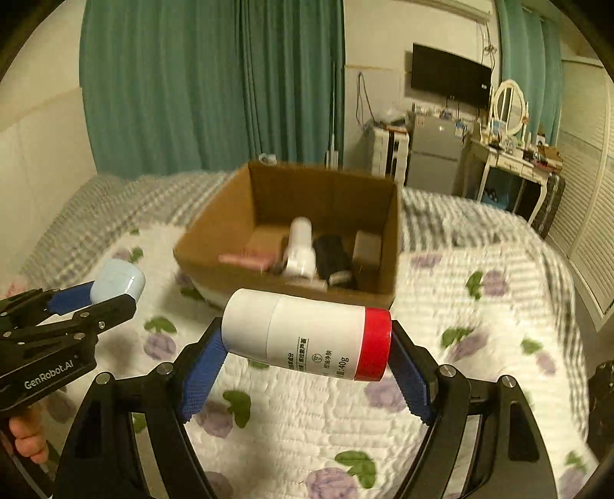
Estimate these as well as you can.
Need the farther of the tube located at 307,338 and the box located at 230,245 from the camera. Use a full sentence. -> Of the tube located at 307,338 and the box located at 230,245, the one sitting further away is the box.
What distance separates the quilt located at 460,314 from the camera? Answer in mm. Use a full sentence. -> Measured from the camera, the quilt located at 460,314 is 263 millimetres away.
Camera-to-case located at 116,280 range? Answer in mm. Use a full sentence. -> In camera coordinates, the case located at 116,280 has a depth of 139 millimetres.
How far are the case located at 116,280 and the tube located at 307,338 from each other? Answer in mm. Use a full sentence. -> Between the case located at 116,280 and the tube located at 307,338, the distance is 153 millimetres.
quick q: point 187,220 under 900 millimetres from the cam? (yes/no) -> Yes.
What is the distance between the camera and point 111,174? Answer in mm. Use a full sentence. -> The distance from the camera to point 111,174 is 818 millimetres.
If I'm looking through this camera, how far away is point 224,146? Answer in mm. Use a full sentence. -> The range from the camera to point 224,146 is 1734 millimetres.
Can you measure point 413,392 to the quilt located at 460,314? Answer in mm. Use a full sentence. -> Point 413,392 and the quilt located at 460,314 sit about 258 millimetres from each other.
